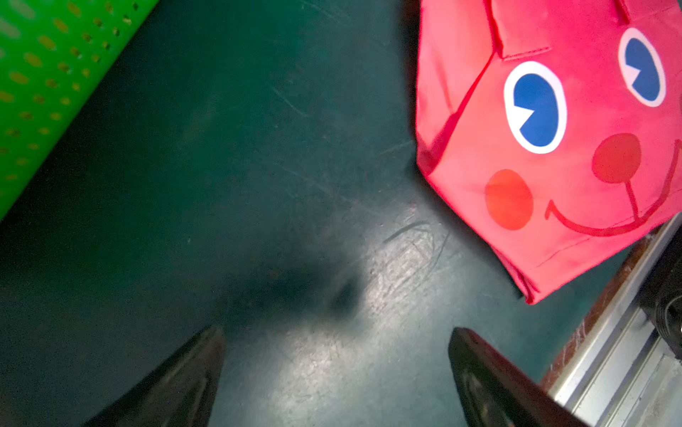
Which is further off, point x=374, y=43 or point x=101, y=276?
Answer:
Point x=374, y=43
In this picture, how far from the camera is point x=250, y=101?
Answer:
134 millimetres
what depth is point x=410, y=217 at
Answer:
148 millimetres
